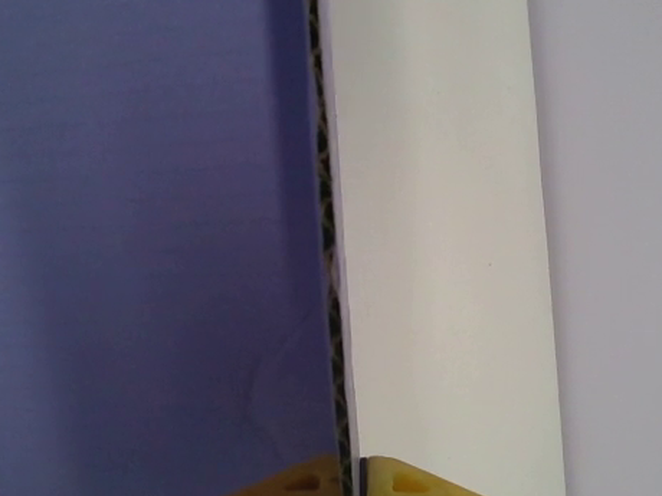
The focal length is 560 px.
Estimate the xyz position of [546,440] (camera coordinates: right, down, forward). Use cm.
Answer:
(18.2, 16.3, 45.7)

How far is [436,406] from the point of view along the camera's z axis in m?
0.330

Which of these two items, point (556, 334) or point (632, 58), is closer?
point (632, 58)

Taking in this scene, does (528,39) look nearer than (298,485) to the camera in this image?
No

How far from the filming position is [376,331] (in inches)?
11.34

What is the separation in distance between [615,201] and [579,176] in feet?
0.113

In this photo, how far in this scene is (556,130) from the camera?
0.447 metres

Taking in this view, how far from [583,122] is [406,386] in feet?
0.868

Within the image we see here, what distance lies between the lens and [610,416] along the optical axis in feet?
1.464

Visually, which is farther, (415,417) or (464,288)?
(464,288)

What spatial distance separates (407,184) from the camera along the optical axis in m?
0.316

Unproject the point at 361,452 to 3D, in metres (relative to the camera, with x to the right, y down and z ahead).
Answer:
(0.016, 0.102, 0.276)

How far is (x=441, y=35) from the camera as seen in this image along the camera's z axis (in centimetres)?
35.1

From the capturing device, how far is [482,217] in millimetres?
385

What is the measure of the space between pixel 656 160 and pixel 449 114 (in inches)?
6.72

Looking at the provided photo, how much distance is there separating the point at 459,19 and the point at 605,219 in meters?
0.191

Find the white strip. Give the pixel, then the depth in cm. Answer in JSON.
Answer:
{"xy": [433, 222], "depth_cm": 33.5}

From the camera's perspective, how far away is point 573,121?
1.433ft
